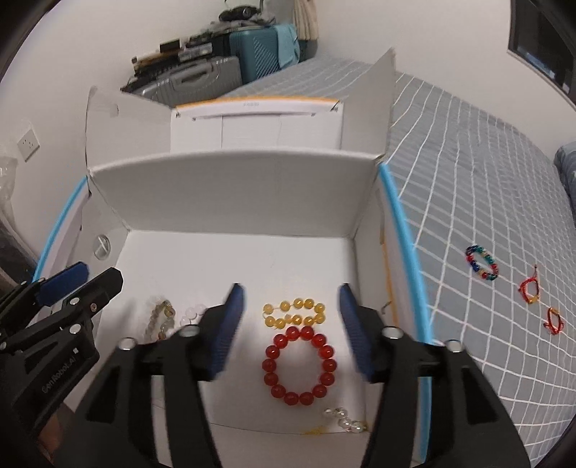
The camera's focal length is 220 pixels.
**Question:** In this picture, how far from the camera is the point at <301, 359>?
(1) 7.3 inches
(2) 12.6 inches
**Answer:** (1) 7.3 inches

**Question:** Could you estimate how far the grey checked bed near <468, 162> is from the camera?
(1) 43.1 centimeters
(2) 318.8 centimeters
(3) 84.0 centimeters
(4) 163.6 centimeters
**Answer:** (1) 43.1 centimeters

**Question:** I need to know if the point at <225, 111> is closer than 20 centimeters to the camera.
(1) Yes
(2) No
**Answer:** (2) No

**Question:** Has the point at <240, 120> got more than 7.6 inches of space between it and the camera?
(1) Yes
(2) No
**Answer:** (1) Yes

